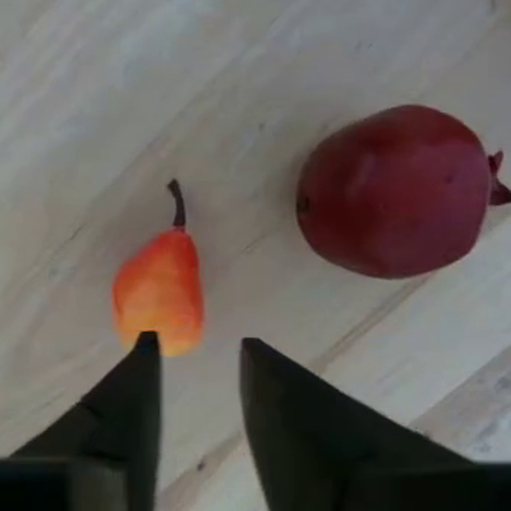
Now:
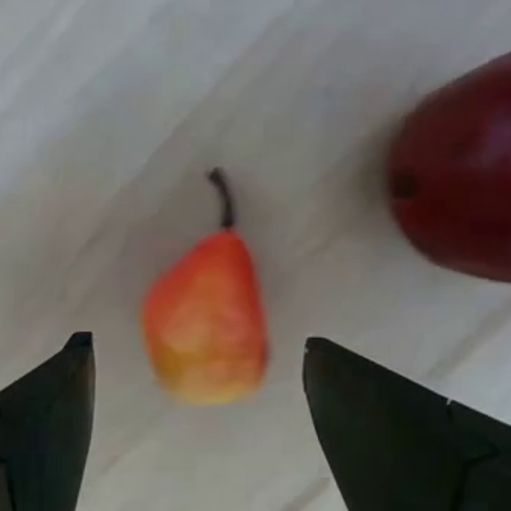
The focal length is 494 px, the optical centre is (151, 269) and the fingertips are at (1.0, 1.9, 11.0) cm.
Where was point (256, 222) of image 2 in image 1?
[201, 222]
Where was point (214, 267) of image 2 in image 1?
[168, 256]
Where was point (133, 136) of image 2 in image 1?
[111, 152]
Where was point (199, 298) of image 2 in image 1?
[155, 279]
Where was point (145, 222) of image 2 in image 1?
[118, 218]
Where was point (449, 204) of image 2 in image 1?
[328, 220]
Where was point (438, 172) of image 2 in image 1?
[323, 196]
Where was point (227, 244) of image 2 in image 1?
[177, 239]
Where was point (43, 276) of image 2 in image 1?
[38, 255]
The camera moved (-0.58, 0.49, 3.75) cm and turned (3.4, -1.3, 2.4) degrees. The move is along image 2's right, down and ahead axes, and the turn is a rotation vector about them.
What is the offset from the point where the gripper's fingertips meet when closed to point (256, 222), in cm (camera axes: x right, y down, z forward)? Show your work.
In image 1: (201, 222)
Lens distortion: small
Corrected for the turn = (201, 222) rotated by (-3.4, 1.3, -2.4) degrees = (211, 249)
Shift in x = 211 - 256 = -45 px
Pixels from centre = 211 - 151 = 60 px
Depth = (focal length * move right - pixels from centre * move ahead) / shift = (494 * (-0.58) - 60 * 3.75) / (-45) = (-286.52 - 225) / (-45) = -511.52 / (-45) = 11.4 cm
Right of the camera = (x - centre x) * depth / focal length = (256 - 151) * 11.4 / 494 = 2.4 cm
Down from the camera = (y - centre y) * depth / focal length = (222 - 269) * 11.4 / 494 = -1.1 cm
From the fingertips = (right, down, depth) - fingertips = (2.4, -1.1, 11.4) - (1.0, 1.9, 11.0) = (1.4, -3.0, 0.4) cm
Between the fingers? no
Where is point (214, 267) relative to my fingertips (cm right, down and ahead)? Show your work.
In image 1: (168, 256)
Lens distortion: small
Corrected for the turn = (168, 256) rotated by (-3.4, 1.3, -2.4) degrees = (179, 284)
Shift in x = 179 - 214 = -35 px
Pixels from centre = 179 - 151 = 28 px
Depth = (focal length * move right - pixels from centre * move ahead) / shift = (494 * (-0.58) - 28 * 3.75) / (-35) = (-286.52 - 105) / (-35) = -391.52 / (-35) = 11.2 cm
Right of the camera = (x - centre x) * depth / focal length = (214 - 151) * 11.2 / 494 = 1.4 cm
Down from the camera = (y - centre y) * depth / focal length = (267 - 269) * 11.2 / 494 = 0.0 cm
From the fingertips = (right, down, depth) - fingertips = (1.4, 0.0, 11.2) - (1.0, 1.9, 11.0) = (0.4, -1.9, 0.2) cm
Between the fingers? maybe
